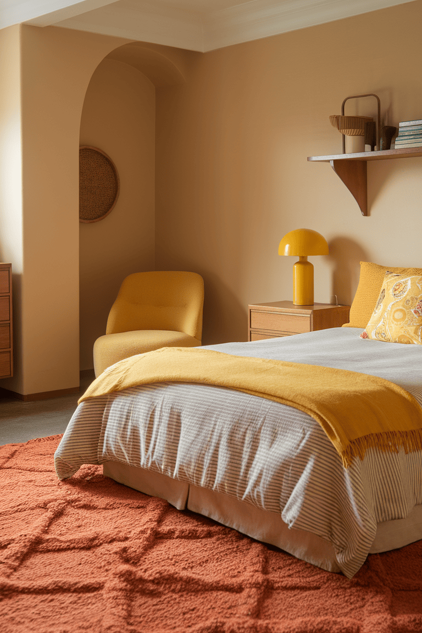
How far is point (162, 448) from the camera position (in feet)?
8.53

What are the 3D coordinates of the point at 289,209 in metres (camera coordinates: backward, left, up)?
(-4.68, -0.55, 0.74)

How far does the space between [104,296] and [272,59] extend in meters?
2.20

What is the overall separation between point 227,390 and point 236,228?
8.90ft

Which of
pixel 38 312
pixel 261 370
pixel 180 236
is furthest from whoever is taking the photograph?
pixel 180 236

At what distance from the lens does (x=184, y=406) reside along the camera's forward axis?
2.56 metres

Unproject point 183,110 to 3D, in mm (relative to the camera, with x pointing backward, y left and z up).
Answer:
(-5379, 221, 1645)

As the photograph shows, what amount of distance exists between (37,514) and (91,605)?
0.75 metres

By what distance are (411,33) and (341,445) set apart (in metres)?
2.84

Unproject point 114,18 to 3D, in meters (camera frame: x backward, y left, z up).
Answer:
(-4.58, 0.66, 2.02)

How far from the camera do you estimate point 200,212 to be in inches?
209

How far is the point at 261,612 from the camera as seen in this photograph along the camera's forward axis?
1927mm

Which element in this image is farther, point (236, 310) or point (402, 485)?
point (236, 310)

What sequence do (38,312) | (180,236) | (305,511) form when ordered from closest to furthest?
(305,511)
(38,312)
(180,236)

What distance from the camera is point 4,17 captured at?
4398mm

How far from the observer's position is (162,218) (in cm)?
565

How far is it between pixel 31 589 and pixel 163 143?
4212mm

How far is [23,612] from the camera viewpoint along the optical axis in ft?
6.29

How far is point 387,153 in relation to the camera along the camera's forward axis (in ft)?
12.4

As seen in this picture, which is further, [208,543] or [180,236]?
[180,236]

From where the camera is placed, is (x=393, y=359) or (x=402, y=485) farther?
(x=393, y=359)

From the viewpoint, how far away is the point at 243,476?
232 centimetres

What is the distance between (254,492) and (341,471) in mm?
330
